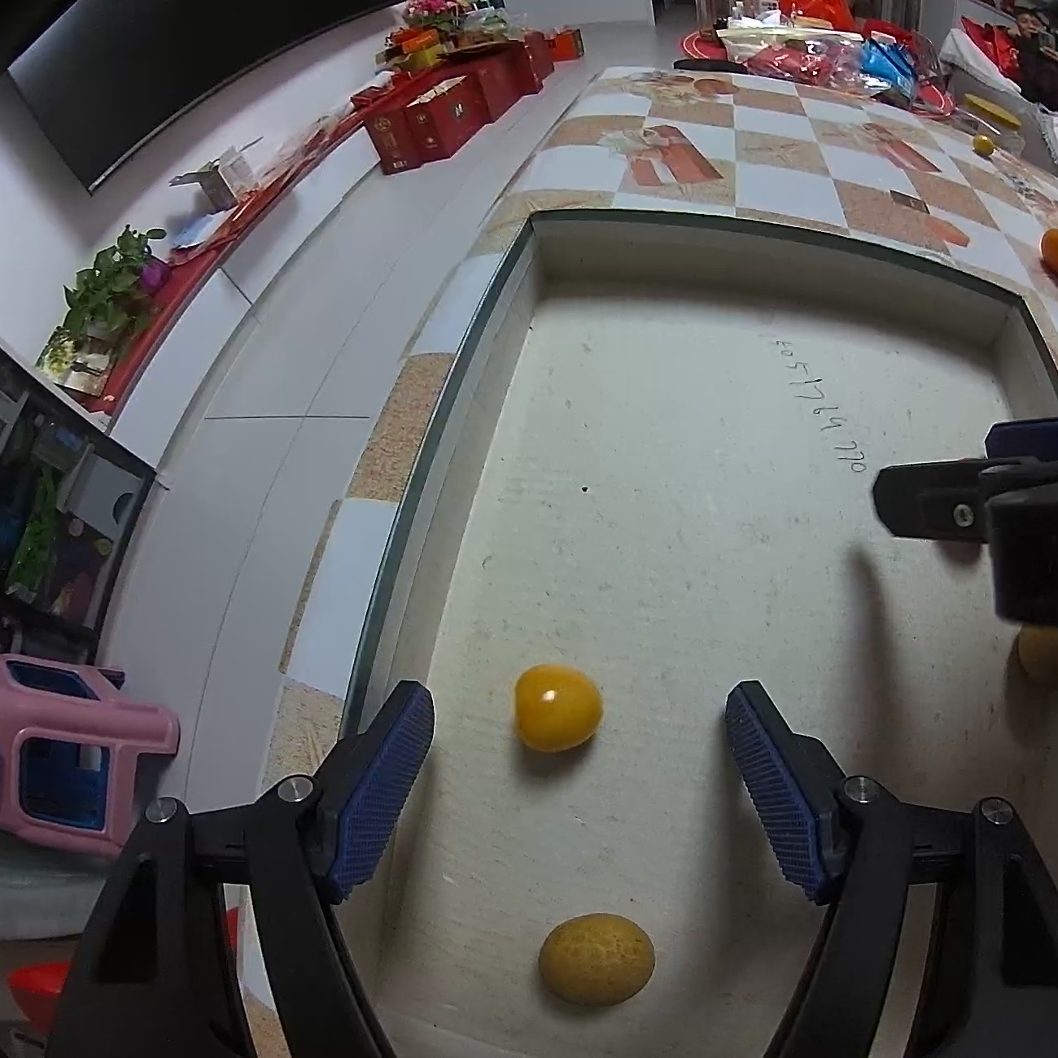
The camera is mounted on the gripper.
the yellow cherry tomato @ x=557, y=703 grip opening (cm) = 2.1
